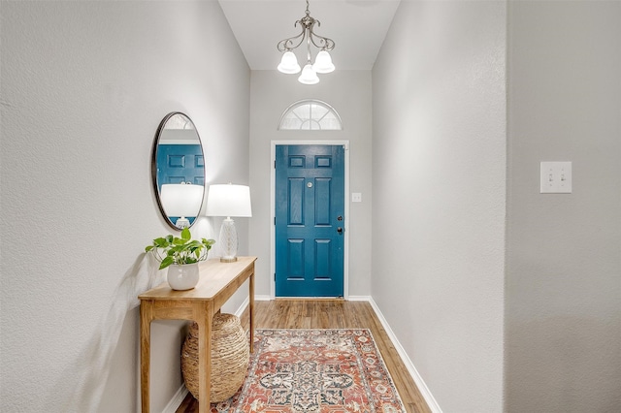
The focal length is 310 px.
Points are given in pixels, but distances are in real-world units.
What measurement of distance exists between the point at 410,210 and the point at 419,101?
30.1 inches

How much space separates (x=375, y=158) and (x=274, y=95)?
1.47 m

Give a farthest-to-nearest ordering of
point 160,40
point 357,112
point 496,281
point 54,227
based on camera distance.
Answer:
point 357,112, point 160,40, point 496,281, point 54,227

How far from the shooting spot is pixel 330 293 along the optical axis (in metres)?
3.85

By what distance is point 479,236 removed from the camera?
132 cm

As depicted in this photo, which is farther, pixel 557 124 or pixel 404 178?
pixel 404 178

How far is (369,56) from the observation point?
350 centimetres

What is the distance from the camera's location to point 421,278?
2.05m

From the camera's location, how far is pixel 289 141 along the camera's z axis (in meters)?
3.82

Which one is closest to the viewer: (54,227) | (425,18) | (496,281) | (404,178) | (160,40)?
(54,227)

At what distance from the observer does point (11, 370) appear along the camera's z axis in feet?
2.80

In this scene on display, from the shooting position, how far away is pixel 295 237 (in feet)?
12.6

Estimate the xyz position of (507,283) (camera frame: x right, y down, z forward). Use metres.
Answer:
(0.73, 0.28, 1.15)

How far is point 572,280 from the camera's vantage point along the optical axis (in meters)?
1.14

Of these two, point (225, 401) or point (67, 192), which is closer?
point (67, 192)

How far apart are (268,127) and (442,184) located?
262 centimetres

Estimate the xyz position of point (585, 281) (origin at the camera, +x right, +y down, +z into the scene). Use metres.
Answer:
(1.00, 0.27, 1.14)

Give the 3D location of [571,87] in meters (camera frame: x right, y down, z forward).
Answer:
(0.95, -0.43, 1.12)

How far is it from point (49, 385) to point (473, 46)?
2039 mm

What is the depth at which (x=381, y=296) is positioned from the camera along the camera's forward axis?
126 inches

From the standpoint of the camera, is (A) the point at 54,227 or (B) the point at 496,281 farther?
(B) the point at 496,281

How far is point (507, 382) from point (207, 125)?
2.32m

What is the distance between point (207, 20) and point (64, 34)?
1.53 m
